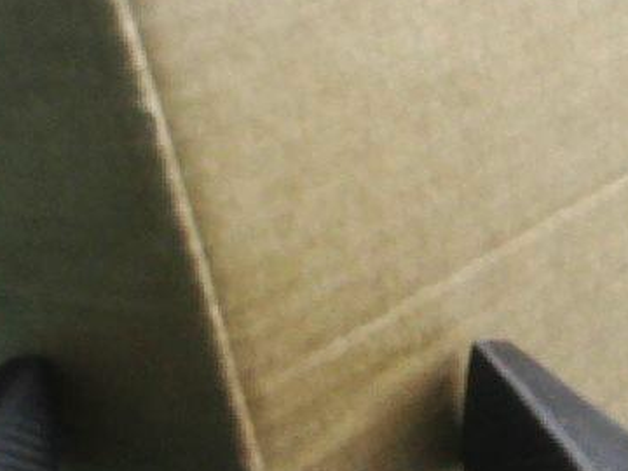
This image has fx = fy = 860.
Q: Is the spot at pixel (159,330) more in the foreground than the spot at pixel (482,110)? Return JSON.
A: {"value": true}
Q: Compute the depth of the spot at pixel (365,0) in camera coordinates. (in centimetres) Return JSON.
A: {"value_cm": 10.5}
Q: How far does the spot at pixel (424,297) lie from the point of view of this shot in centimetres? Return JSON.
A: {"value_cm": 11.7}
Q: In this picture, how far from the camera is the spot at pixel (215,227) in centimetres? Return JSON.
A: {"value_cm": 9.2}
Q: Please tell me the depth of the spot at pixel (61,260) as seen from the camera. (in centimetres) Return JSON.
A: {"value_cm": 10.3}
